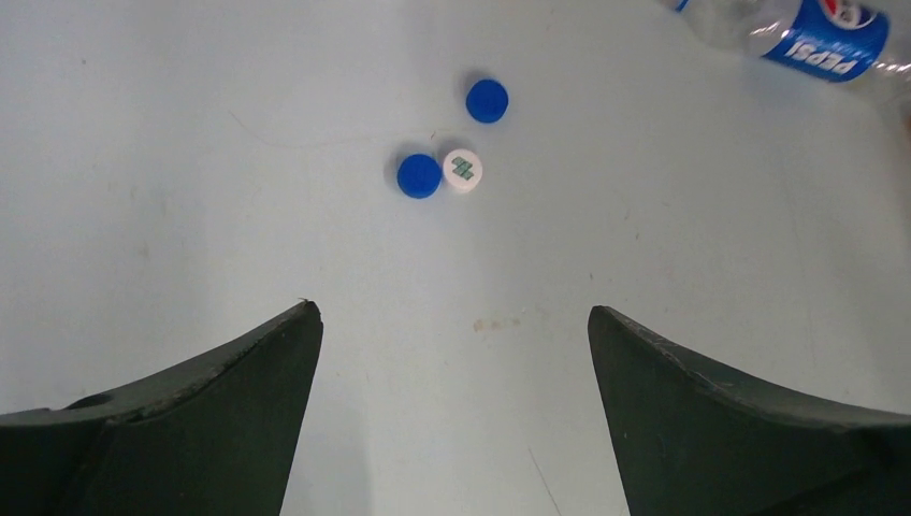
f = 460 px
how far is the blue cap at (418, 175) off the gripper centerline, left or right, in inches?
Left 1.0in
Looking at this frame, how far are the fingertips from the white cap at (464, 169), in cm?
About 19.6cm
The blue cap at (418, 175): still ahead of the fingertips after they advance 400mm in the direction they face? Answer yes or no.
No
